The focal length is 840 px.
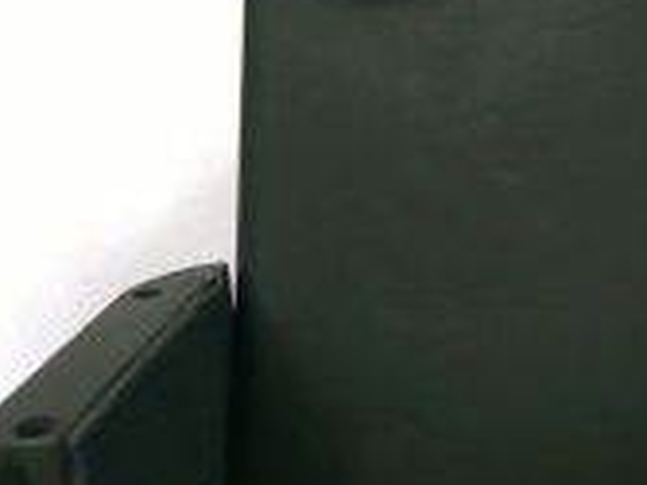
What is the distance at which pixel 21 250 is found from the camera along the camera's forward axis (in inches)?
7.84

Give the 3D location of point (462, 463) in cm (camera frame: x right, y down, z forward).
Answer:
(1.4, 2.2, 8.2)

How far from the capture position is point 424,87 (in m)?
0.087

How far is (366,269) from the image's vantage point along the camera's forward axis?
0.086m

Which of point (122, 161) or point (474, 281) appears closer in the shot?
point (474, 281)

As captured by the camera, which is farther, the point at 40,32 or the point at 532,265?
the point at 40,32

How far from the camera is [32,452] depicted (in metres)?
0.068

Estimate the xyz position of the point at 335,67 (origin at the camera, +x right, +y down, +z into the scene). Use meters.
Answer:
(0.002, -0.018, 0.090)

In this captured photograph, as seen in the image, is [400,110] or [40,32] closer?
[400,110]

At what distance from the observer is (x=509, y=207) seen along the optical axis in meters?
0.083

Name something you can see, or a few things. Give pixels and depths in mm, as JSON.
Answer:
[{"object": "matte black rubbery phone case", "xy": [563, 269], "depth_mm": 82}]

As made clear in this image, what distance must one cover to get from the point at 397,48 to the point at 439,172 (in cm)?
1.4

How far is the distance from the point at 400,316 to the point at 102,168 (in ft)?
0.449

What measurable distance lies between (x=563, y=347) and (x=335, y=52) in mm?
39

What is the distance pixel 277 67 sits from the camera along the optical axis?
0.092 meters

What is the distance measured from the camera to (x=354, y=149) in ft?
0.289

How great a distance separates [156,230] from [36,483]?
5.16 inches

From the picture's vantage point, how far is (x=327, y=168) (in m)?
0.089
